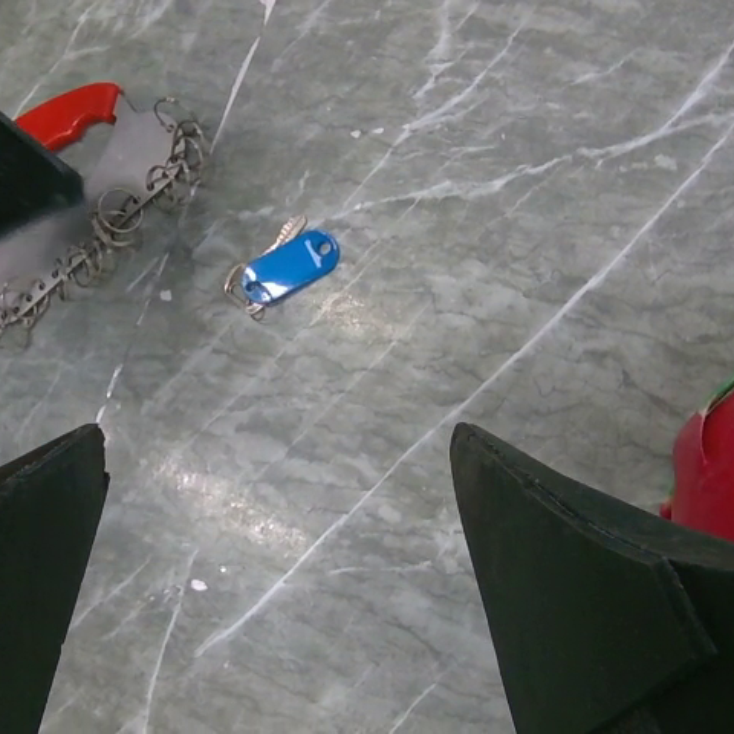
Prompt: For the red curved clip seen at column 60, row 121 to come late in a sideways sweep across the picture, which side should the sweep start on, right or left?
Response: right

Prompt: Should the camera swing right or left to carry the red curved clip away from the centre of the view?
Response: right

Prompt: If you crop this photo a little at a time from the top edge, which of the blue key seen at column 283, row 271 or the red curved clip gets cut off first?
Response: the red curved clip

